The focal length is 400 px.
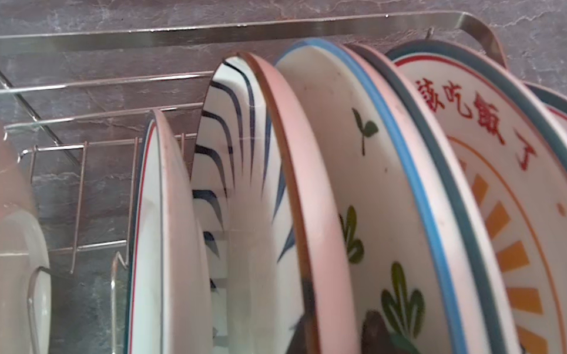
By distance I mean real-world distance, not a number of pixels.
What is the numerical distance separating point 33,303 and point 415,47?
19.4 centimetres

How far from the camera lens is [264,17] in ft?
1.099

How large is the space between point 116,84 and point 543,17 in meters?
0.383

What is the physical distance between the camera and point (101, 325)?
276 mm

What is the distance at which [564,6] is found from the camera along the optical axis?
33.6 centimetres

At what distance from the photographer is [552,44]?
1.068 feet

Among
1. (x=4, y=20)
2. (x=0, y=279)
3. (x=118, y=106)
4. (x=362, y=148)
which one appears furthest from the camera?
(x=4, y=20)

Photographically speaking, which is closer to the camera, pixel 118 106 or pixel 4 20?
pixel 118 106

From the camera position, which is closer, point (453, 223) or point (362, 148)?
point (453, 223)

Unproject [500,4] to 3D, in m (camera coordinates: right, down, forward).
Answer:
(0.208, -0.153, 0.337)

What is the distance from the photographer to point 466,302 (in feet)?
0.237

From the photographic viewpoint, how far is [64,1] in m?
0.342

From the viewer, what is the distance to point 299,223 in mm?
83

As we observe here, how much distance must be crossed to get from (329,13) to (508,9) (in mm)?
174

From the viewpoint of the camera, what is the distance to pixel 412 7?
33.7 cm

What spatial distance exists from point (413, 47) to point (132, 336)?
168 mm

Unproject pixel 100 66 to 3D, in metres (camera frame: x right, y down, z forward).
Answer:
(-0.142, -0.084, 0.326)

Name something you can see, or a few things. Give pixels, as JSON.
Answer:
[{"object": "striped plate", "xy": [248, 198]}]
